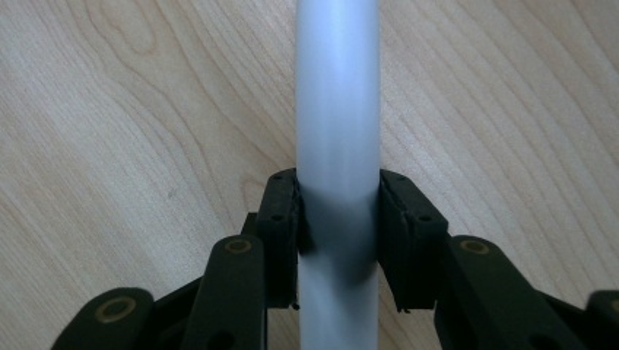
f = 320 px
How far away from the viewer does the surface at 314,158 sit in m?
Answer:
0.084 meters
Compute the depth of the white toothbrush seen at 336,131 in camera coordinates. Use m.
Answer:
0.082 meters
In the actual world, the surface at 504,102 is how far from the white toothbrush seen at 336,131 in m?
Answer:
0.062 meters
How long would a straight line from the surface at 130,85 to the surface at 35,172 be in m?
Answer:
0.049 meters
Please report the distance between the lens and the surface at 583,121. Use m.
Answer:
0.102 meters
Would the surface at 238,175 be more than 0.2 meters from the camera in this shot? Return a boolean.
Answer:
false
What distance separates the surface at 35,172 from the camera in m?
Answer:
0.114 meters
